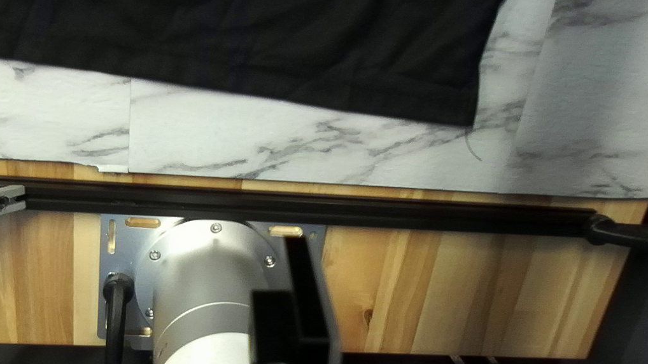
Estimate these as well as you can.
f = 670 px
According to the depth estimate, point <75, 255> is 53.0cm from the camera.
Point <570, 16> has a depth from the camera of 54.9cm.
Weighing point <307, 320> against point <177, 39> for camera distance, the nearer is point <307, 320>.
